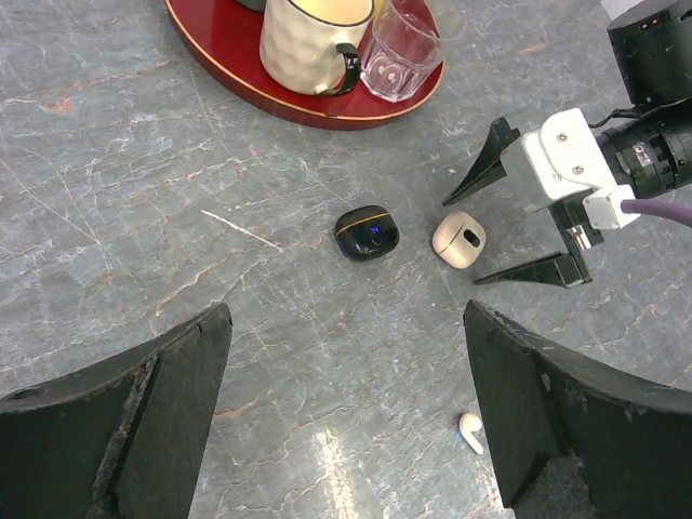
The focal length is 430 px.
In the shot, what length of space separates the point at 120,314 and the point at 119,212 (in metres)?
0.077

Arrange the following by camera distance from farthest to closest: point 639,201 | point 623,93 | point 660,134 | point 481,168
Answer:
point 623,93
point 481,168
point 660,134
point 639,201

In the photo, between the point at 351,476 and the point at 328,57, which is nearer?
the point at 351,476

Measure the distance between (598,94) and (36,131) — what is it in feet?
2.260

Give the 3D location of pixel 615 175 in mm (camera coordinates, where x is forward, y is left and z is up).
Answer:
(280, -176, 57)

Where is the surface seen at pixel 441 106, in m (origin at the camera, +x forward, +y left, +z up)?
(0.480, -0.102, 0.176)

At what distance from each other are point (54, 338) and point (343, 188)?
24.4 cm

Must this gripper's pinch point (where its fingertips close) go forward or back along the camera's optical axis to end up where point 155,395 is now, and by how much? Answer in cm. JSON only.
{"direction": "back", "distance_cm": 5.6}

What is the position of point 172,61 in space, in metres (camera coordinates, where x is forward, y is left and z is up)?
(0.374, 0.161, 0.179)

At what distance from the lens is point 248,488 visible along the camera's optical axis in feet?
0.870

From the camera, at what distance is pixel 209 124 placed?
1.185ft

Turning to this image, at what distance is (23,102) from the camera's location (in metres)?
0.312

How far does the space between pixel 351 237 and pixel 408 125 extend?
173 mm

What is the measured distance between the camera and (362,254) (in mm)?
344

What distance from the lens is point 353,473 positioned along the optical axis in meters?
0.290

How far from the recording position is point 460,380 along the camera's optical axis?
13.72 inches

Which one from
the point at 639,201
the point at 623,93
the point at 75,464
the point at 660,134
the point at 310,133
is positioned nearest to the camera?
the point at 75,464

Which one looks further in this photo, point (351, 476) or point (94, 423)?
point (351, 476)

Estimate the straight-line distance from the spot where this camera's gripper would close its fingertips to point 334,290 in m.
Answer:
0.193

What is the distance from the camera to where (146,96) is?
351 millimetres

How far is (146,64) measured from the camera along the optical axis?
363 mm

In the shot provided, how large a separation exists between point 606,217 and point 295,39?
0.273 meters

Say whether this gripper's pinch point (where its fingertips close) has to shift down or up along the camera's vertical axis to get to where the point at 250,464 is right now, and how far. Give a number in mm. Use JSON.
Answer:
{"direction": "down", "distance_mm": 112}

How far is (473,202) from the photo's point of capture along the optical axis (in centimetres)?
43.6

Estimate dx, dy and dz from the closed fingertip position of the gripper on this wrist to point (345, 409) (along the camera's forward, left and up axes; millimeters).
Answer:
(157, 3, -89)

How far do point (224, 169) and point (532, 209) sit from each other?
24.0 cm
